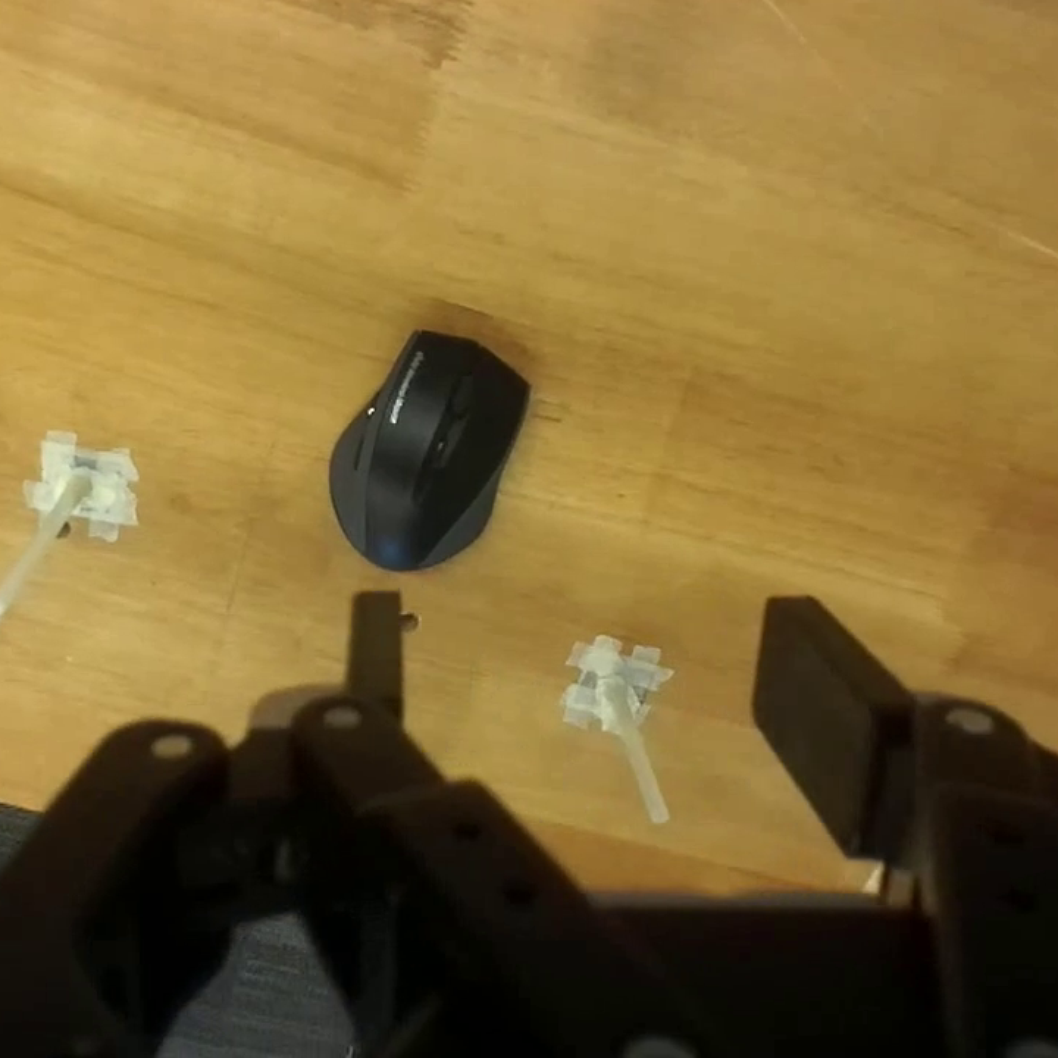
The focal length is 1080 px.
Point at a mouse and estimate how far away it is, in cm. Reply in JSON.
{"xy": [416, 460], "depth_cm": 41.9}
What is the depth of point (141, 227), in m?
0.42
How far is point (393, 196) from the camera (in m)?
0.41
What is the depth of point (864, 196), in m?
0.41
